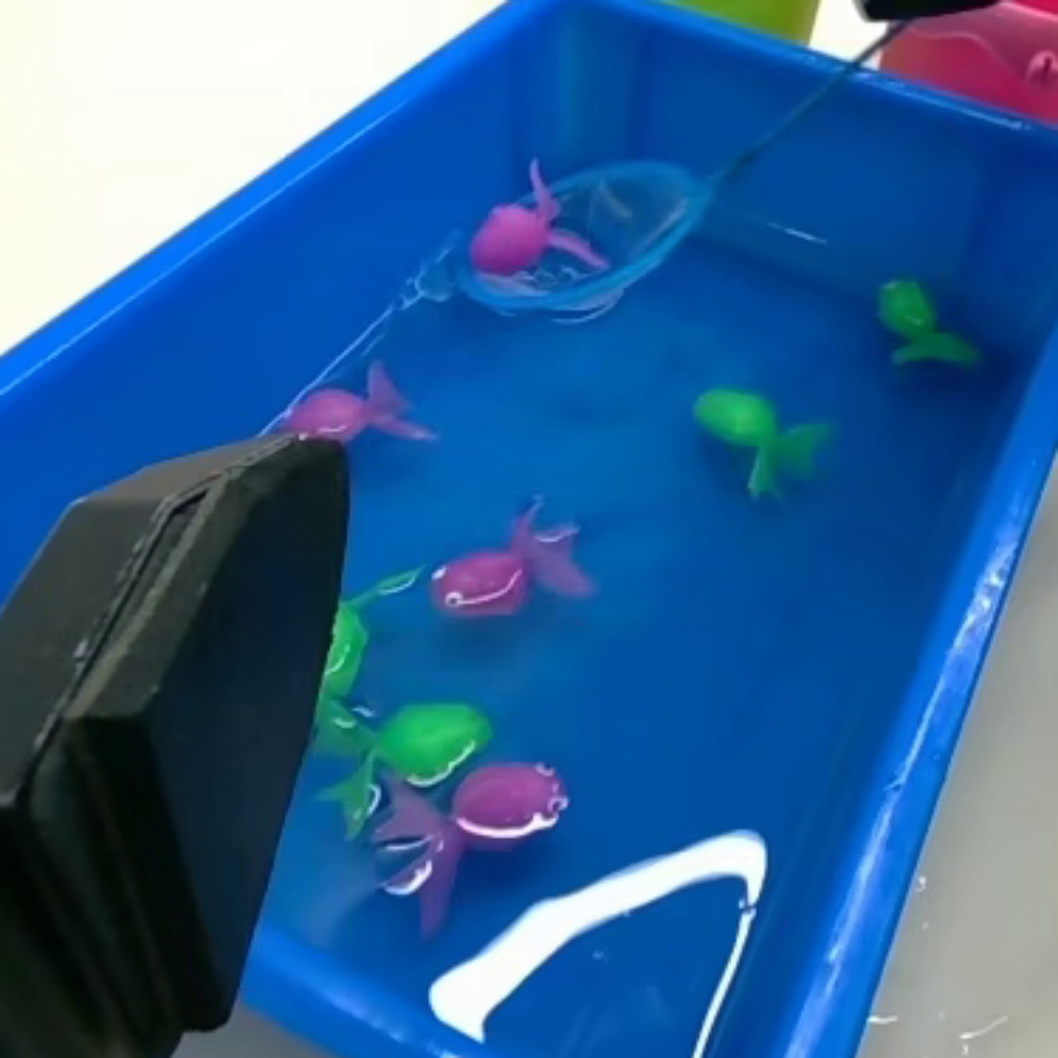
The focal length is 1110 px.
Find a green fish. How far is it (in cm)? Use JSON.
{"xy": [737, 416], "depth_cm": 30.3}
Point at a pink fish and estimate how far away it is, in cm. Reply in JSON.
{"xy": [486, 579], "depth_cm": 25.9}
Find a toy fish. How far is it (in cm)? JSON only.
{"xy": [506, 802], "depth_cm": 21.5}
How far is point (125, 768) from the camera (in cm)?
5.8
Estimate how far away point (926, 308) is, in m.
0.334
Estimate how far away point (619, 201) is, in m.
0.359
